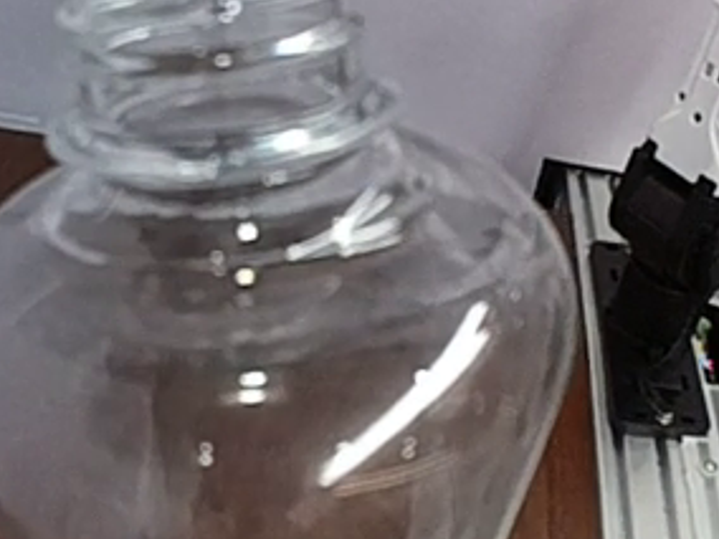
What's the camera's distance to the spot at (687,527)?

47.6cm

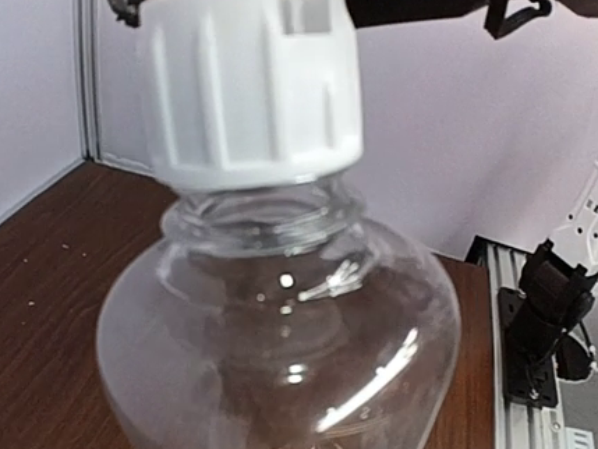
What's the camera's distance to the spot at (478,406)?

45.9cm

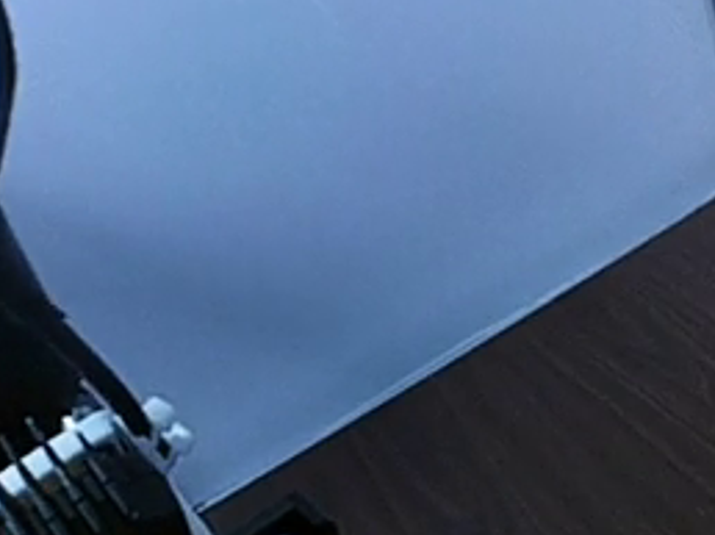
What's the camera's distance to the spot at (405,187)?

77.8cm

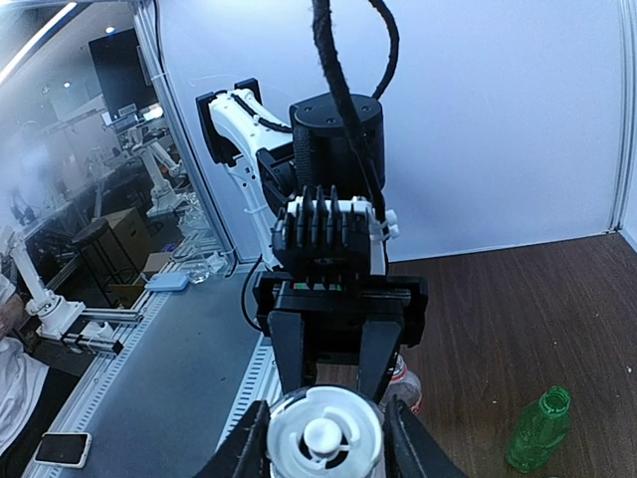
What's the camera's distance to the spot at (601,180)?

59.9cm

